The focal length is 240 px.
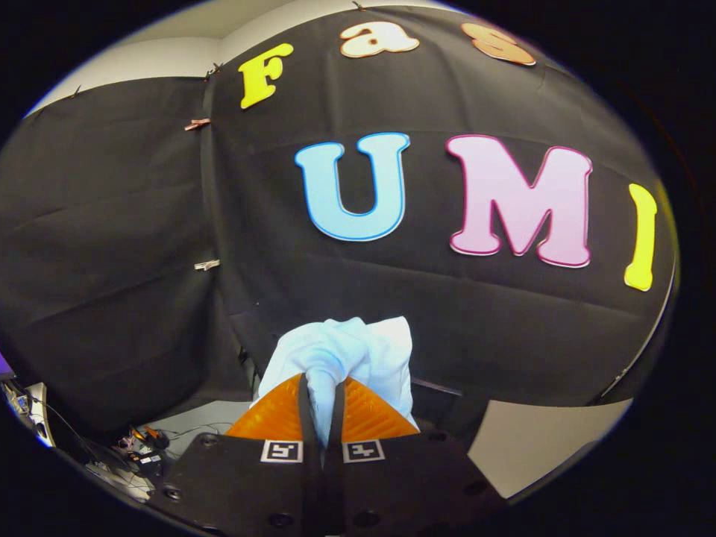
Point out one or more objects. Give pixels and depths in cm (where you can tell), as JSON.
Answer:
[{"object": "dark bar", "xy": [435, 387], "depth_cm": 69.2}, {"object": "black booth wall", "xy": [102, 246]}]

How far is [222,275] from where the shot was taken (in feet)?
3.121

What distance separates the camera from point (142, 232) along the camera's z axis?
0.639 metres

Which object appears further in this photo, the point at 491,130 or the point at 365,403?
the point at 491,130

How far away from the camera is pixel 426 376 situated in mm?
695

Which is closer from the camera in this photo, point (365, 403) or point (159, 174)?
point (365, 403)

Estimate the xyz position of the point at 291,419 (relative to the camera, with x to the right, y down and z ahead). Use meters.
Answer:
(-0.026, 0.074, 0.082)

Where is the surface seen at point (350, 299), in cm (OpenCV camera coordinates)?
(-2.3, 10.8, 73.7)

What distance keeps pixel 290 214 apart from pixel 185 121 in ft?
2.555

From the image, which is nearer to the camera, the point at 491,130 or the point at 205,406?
the point at 491,130

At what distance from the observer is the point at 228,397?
3.667 ft

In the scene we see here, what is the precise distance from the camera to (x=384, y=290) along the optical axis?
2.197 feet

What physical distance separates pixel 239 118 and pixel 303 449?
1051 millimetres

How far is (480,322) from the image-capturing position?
0.561 metres

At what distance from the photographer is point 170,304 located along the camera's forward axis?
787mm

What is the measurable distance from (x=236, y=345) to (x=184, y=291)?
433 mm

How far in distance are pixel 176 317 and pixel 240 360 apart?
18.69 inches

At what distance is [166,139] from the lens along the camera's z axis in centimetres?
63.8
